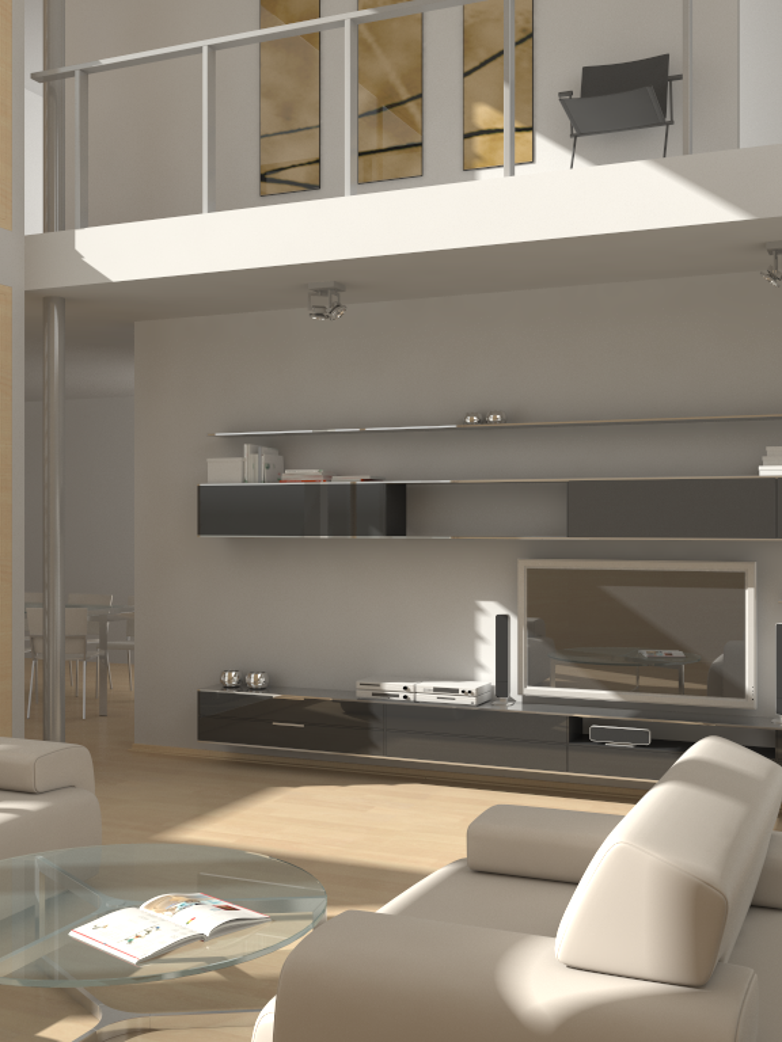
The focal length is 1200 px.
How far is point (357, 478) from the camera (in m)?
6.77
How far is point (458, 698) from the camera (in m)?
6.54
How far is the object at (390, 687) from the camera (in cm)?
669.9
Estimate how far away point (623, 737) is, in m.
6.04
